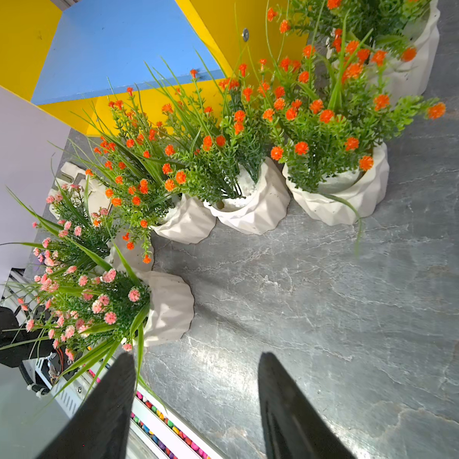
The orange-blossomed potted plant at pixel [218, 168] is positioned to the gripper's right.
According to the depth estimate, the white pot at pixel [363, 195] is 224 mm from the camera.
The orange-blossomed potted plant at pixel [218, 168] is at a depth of 233 mm.
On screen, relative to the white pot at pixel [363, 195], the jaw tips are lower.
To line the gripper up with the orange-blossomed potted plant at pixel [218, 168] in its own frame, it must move 25 mm up.
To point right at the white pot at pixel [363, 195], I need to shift 146 mm right and 8 mm up.
